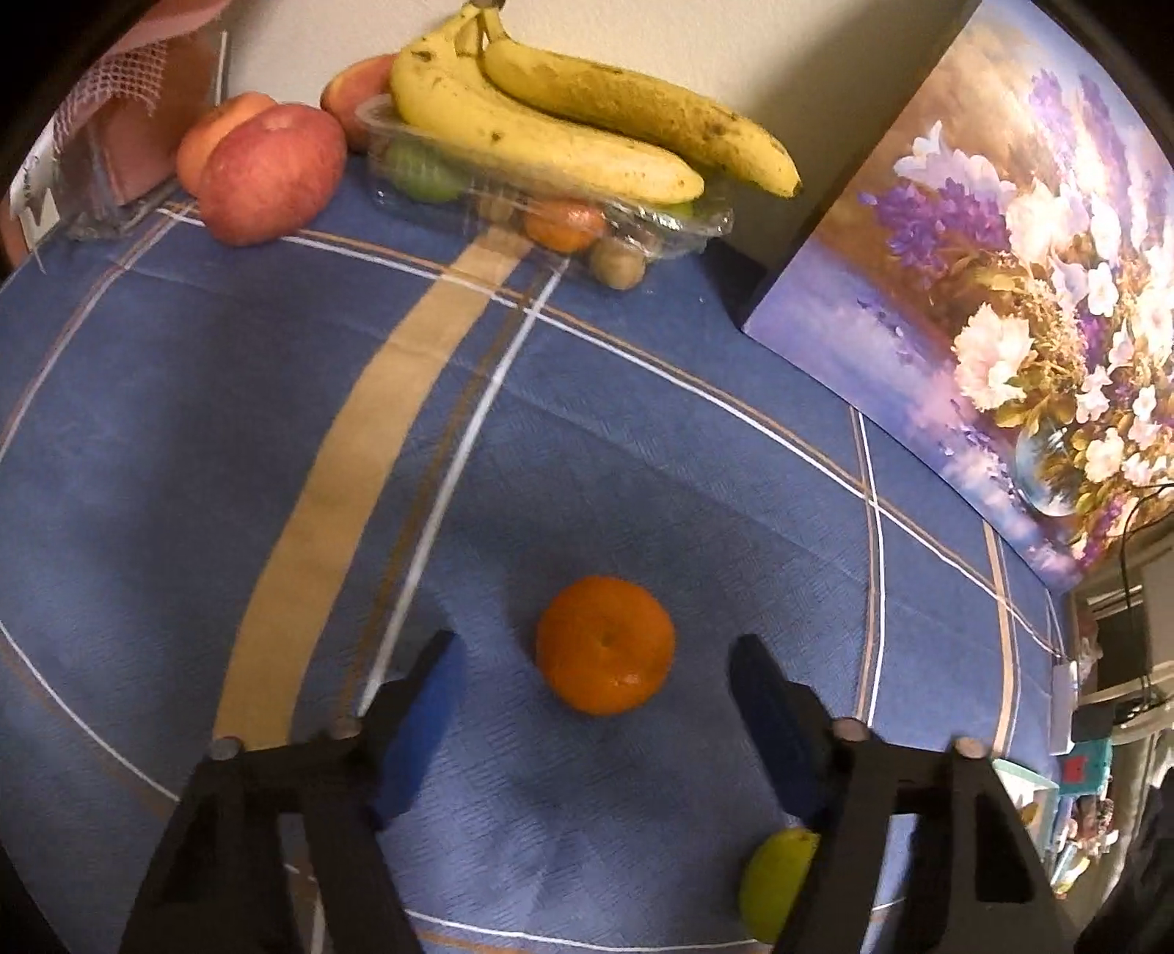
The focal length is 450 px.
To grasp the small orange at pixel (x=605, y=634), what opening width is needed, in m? 0.037 metres
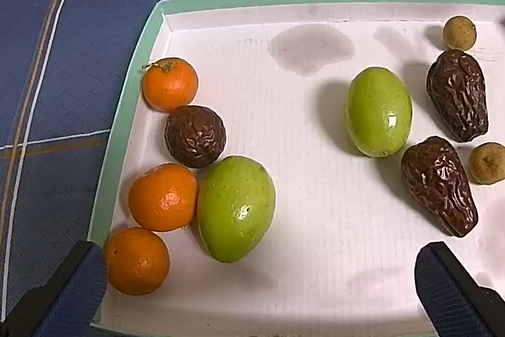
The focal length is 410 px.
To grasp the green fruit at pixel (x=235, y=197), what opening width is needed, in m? 0.037 metres
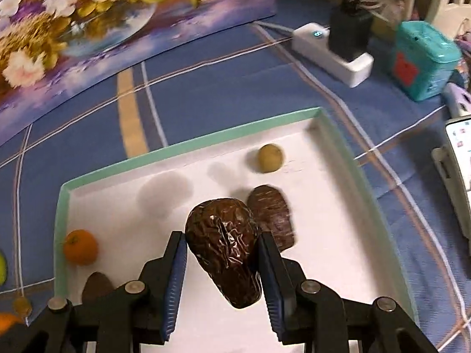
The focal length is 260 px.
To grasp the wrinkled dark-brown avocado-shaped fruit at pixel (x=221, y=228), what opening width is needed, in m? 0.028 metres
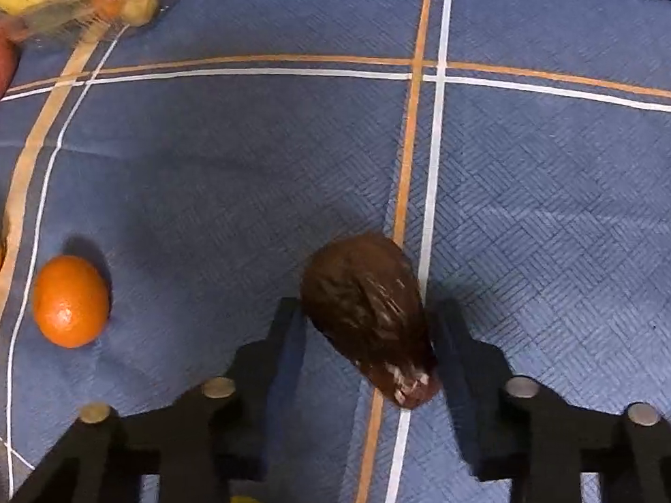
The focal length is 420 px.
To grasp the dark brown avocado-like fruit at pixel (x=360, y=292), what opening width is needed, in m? 0.028 metres
